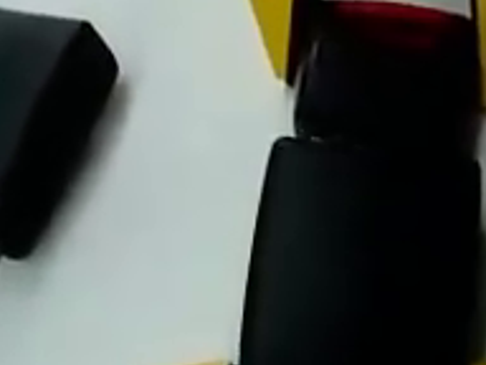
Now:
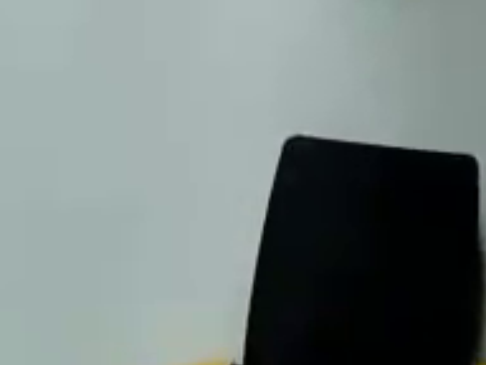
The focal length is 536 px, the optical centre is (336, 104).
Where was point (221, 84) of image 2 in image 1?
out of view
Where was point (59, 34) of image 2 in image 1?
out of view
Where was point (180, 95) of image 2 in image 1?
out of view
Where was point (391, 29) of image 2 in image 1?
out of view
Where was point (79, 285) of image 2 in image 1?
out of view
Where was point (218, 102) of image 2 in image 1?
out of view
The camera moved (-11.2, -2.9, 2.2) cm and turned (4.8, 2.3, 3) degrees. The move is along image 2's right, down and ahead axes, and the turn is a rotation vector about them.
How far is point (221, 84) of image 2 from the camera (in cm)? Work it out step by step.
Match in image 1: out of view, so can't triangulate
Depth by eye ≈ 18.4 cm
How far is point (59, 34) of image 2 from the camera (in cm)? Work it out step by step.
Match in image 1: out of view, so can't triangulate
Depth by eye ≈ 20.4 cm
